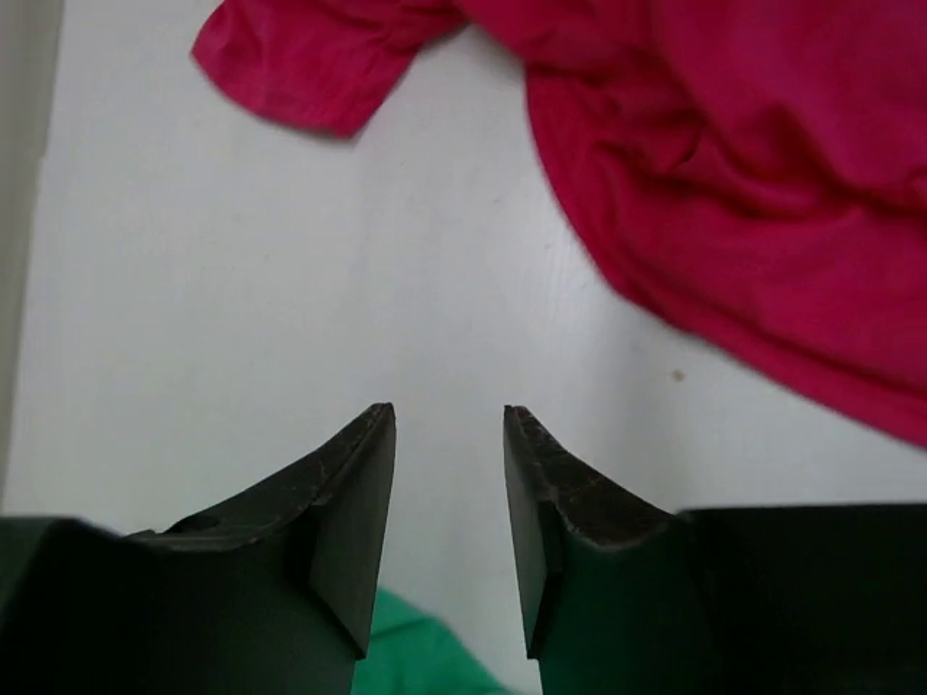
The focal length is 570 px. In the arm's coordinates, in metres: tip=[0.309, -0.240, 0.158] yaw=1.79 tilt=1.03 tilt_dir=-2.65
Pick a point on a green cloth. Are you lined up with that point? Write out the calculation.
Green cloth: at (416, 658)
Spot straight below the gripper: (575, 409)
Offset right in the picture ~ -0.089 m
Offset up in the picture ~ -0.133 m
Picture right, in the arm's axes = (cos(yaw), sin(yaw)) = (cos(1.79), sin(1.79)) = (-0.217, 0.976)
Picture up, in the arm's axes = (-sin(yaw), cos(yaw)) = (-0.976, -0.217)
Move = offset right * picture right + offset up * picture up = -0.089 * (-0.217, 0.976) + (-0.133) * (-0.976, -0.217) = (0.149, -0.058) m
Goal = tip + move = (0.309, -0.240) + (0.149, -0.058) = (0.458, -0.298) m
Distance to move = sqrt(0.149**2 + (-0.058)**2) = 0.160 m
Lined up (within 0.02 m)? 0.160 >= 0.02, so no
